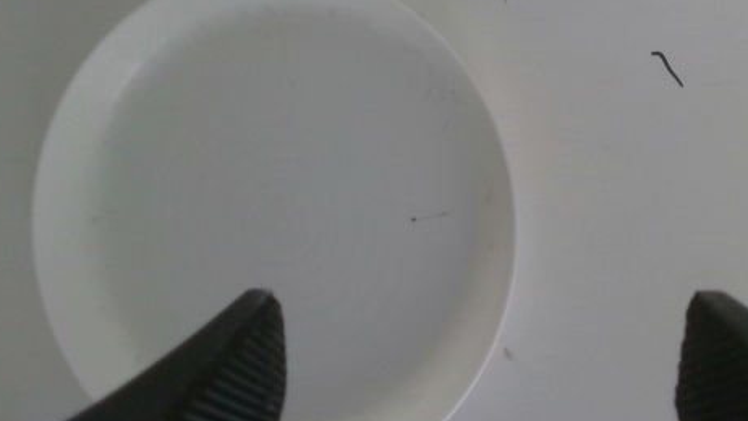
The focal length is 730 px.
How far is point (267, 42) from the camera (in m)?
0.285
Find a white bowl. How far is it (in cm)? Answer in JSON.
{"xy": [274, 161], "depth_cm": 28.6}
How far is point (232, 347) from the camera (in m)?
0.094
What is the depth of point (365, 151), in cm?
27.7
